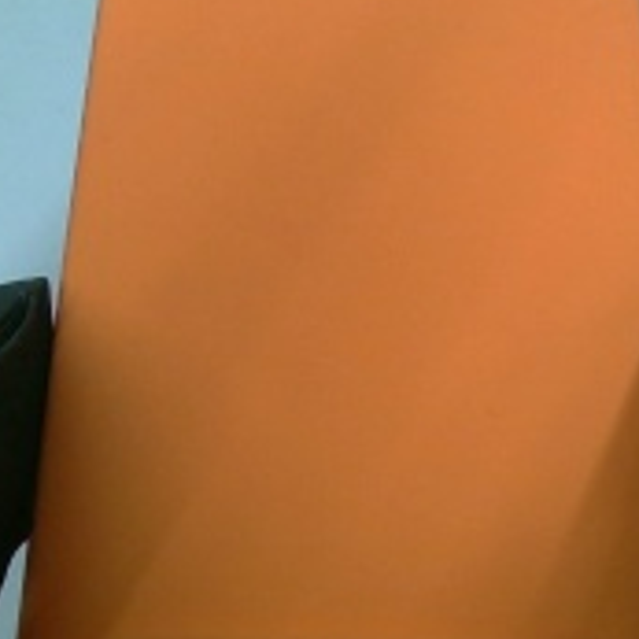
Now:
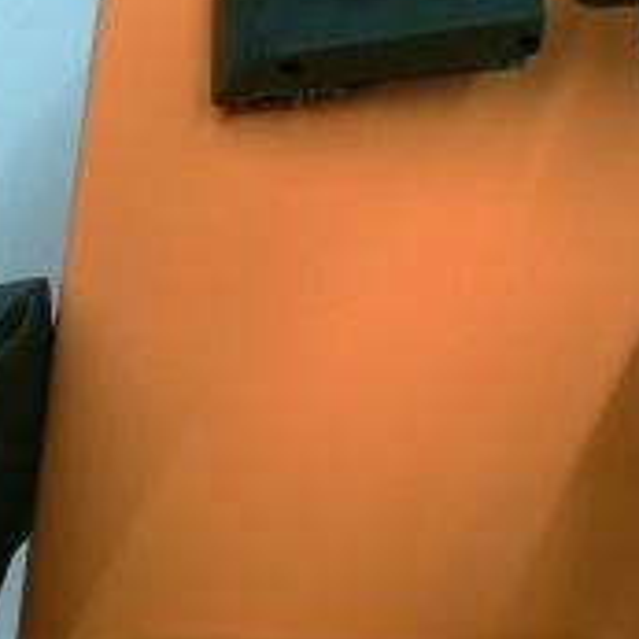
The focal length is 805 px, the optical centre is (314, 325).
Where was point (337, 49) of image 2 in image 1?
moved
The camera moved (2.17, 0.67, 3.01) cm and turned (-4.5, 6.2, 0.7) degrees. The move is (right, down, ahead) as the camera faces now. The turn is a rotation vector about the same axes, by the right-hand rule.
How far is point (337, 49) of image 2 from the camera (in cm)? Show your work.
Match in image 1: it moved, so can't triangulate
Depth by eye ≈ 8.8 cm
